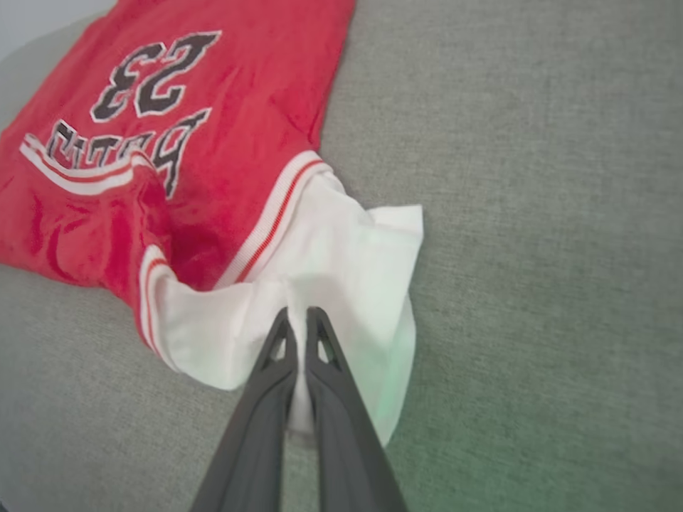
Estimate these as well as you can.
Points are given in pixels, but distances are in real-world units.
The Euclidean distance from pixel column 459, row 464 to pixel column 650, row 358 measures 0.07m.
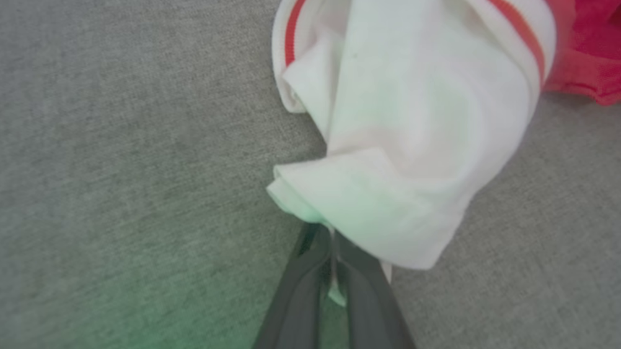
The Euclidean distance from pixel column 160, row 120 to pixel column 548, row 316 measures 0.16m.
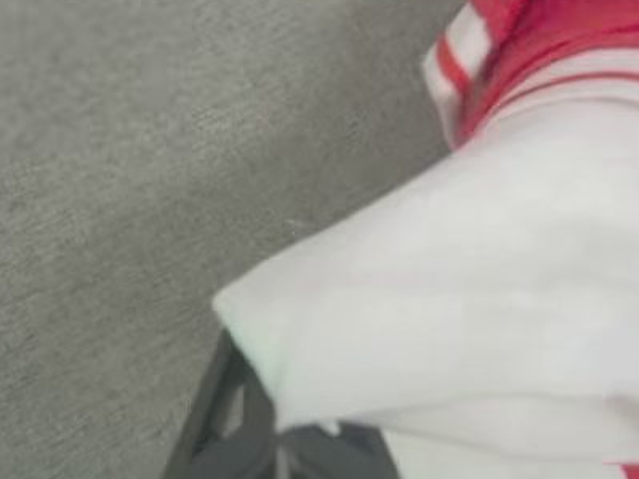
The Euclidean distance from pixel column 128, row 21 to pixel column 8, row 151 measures 0.05m.
